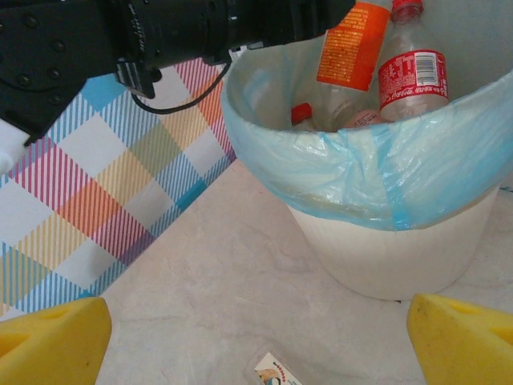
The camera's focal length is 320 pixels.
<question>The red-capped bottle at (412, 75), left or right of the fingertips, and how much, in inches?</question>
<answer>It's 5.8 in right.</answer>
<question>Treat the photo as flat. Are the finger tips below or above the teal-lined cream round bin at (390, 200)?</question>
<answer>In the photo, the finger tips are below the teal-lined cream round bin at (390, 200).</answer>
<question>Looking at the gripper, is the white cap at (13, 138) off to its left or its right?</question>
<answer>Looks like left.</answer>
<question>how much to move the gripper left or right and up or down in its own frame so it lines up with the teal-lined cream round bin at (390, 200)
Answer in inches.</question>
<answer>Move 3.7 in right and 1.1 in down.</answer>
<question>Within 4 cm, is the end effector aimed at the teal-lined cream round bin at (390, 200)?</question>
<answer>Nope</answer>
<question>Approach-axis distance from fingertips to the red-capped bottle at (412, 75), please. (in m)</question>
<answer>0.243 m ahead.</answer>
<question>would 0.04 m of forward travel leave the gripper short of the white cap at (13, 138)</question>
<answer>Yep</answer>
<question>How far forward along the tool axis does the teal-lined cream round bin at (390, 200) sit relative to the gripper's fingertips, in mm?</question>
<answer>Still 124 mm.</answer>
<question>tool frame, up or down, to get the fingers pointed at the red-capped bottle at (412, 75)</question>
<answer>You'd move up.</answer>
